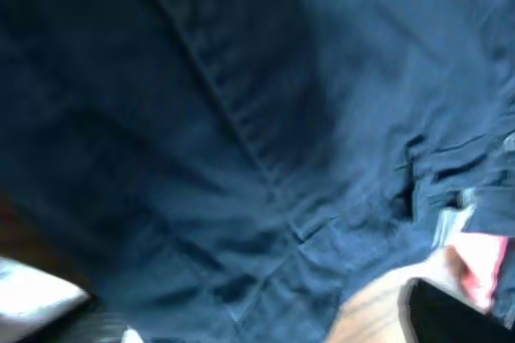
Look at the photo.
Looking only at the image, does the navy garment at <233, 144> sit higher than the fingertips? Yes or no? Yes.
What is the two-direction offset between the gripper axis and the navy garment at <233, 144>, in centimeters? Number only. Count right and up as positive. (-0.9, 3.8)
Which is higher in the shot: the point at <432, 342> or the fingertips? The fingertips.
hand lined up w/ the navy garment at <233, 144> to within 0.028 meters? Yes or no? No.
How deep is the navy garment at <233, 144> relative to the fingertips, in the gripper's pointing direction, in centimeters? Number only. 2.4
